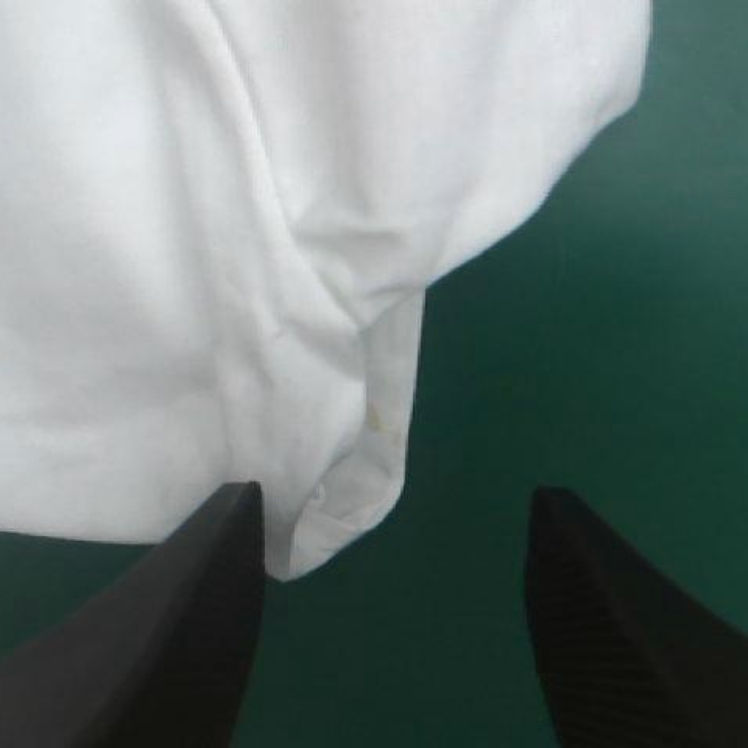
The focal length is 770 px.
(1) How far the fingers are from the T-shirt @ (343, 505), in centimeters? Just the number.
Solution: 3.3
